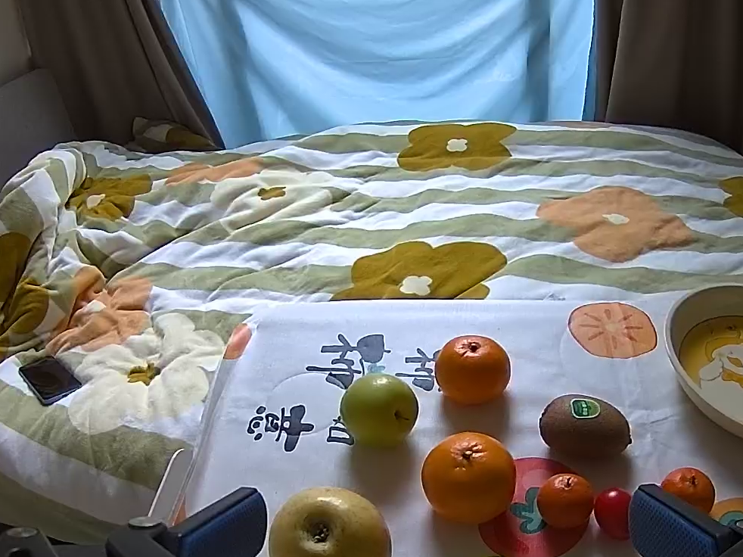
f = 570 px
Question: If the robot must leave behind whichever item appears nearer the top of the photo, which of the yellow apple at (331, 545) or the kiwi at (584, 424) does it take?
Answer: the yellow apple

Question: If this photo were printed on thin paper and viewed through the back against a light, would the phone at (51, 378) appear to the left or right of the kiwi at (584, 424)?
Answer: right

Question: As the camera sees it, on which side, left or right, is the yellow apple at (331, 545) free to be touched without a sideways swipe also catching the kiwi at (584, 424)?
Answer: left

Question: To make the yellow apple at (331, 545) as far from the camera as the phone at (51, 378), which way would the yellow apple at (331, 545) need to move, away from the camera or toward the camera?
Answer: away from the camera

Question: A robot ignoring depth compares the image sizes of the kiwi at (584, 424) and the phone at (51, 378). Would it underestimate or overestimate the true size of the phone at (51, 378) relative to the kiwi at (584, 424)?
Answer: underestimate

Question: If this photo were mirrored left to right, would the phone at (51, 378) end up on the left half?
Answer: no

